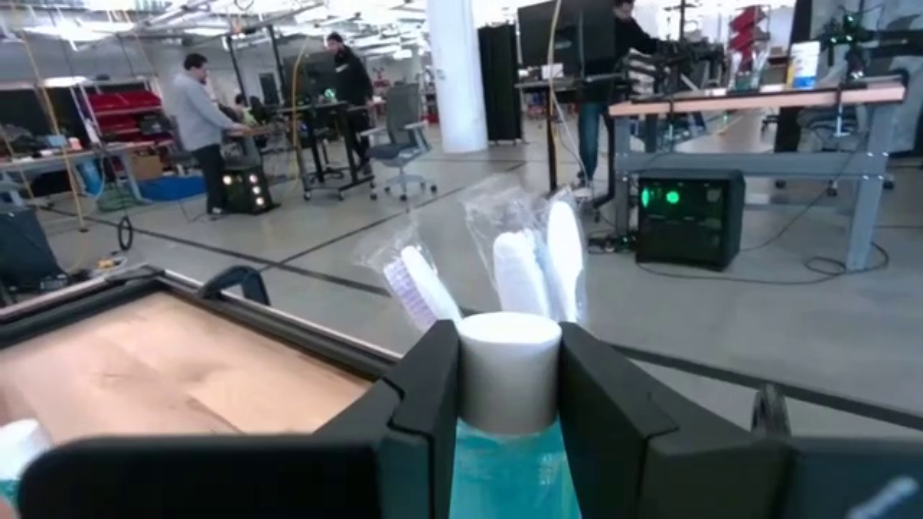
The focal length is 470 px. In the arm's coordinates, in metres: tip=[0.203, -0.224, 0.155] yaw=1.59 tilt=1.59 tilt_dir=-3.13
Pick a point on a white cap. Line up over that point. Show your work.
White cap: at (23, 438)
Spot straight below the gripper: (507, 340)
Gap right in the image: about -0.245 m
Gap up in the image: about 0.097 m (measured in the arm's xy plane; from this camera angle, the point appears below the landing spot)
Image right, in the arm's axes = (cos(yaw), sin(yaw)) = (cos(1.59), sin(1.59)) = (-0.019, 1.000)
Image up, in the arm's axes = (-sin(yaw), cos(yaw)) = (-1.000, -0.019)
Move = gap right * image right + gap up * image up = -0.245 * (-0.019, 1.000) + 0.097 * (-1.000, -0.019) = (-0.092, -0.247) m
Target = tip + move = (0.203, -0.224) + (-0.092, -0.247) = (0.111, -0.471) m
Length of the move = sqrt((-0.092)^2 + (-0.247)^2) = 0.264 m
Lined up to begin with (within 0.02 m)? 0.264 >= 0.02, so no
